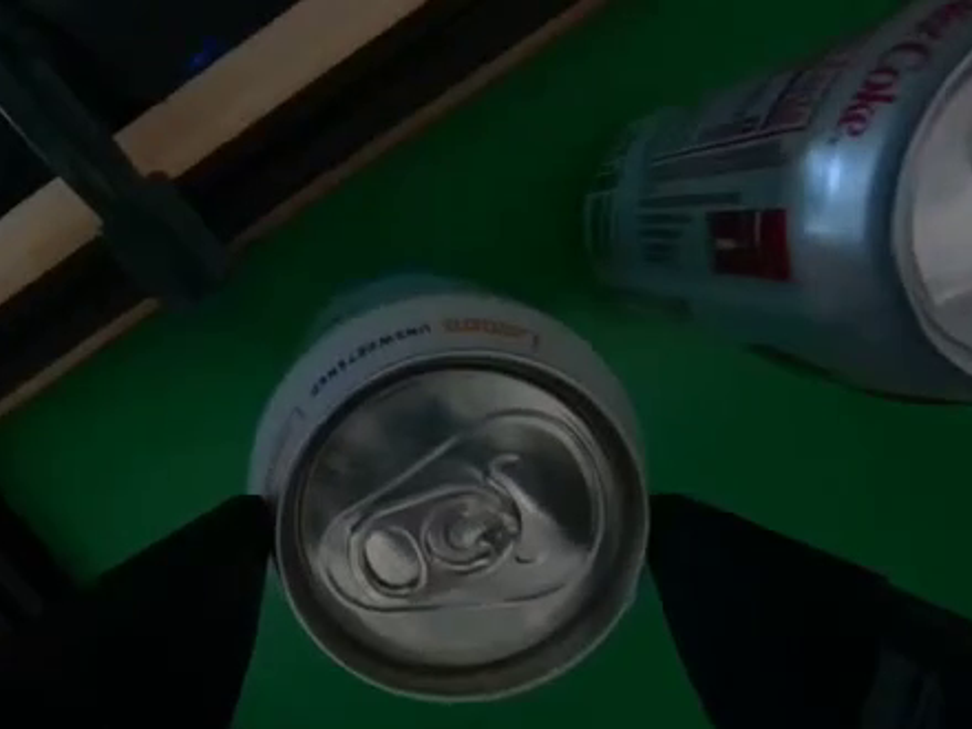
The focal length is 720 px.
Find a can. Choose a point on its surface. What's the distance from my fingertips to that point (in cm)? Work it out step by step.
Where the fingertips would meet: at (451, 530), depth ≈ 11.0 cm
Can: at (838, 210), depth ≈ 9.5 cm
Forward = object depth - fingertip depth = 9.5 - 11.0 = -1.5 cm
Right of the fingertips ≈ 5.1 cm
Down from the fingertips ≈ -4.5 cm
Distance = sqrt(forward^2 + right^2 + down^2) = sqrt((-1.5)^2 + 5.1^2 + (-4.5)^2) = 7.0 cm
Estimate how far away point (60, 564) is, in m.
0.221
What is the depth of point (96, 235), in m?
0.164
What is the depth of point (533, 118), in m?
0.194
